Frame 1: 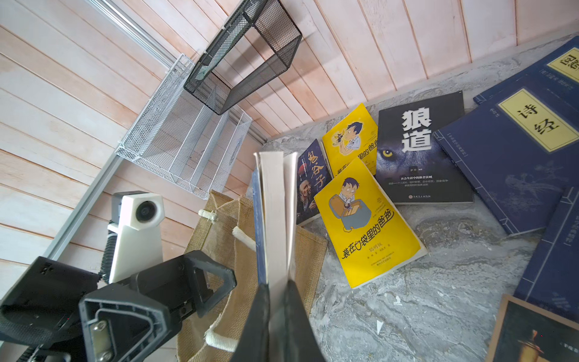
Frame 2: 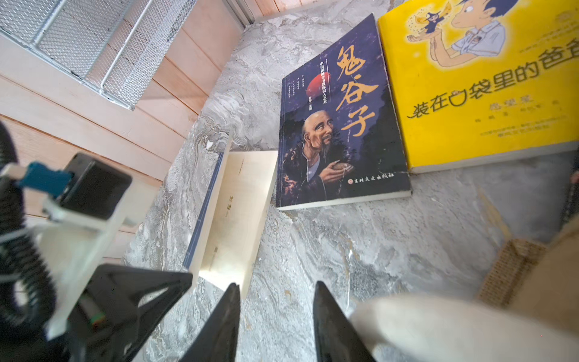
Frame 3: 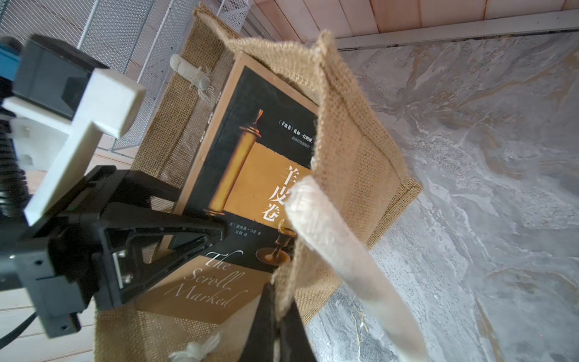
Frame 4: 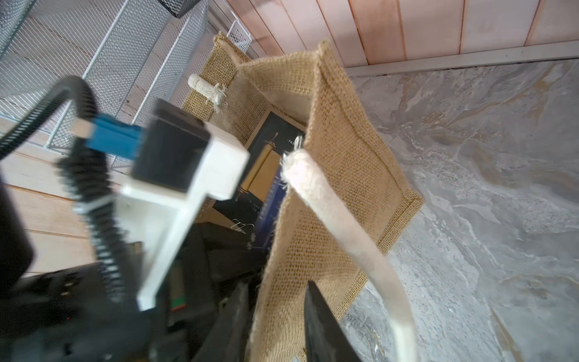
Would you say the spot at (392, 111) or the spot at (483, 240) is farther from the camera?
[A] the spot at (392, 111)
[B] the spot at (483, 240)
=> A
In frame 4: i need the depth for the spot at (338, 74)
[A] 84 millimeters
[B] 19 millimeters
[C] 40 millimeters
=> A
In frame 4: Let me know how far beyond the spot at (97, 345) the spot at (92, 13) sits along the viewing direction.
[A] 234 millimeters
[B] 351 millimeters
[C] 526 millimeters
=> A
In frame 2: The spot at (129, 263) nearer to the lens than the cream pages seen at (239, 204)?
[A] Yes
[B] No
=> B
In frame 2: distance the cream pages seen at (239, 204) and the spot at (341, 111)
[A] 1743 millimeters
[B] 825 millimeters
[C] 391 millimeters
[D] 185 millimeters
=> D
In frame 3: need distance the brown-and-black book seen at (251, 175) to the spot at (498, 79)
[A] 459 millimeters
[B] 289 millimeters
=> B
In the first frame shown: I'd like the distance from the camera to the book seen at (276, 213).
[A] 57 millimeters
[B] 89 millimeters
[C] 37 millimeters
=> B
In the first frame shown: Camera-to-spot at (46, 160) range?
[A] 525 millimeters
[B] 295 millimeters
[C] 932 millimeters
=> A
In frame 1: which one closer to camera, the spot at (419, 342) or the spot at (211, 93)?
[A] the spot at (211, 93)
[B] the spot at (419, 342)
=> B
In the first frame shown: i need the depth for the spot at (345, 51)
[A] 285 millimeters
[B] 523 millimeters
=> B
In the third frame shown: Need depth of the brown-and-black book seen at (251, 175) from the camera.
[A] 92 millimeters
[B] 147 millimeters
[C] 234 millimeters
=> B
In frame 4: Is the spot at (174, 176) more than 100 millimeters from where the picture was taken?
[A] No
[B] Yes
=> A
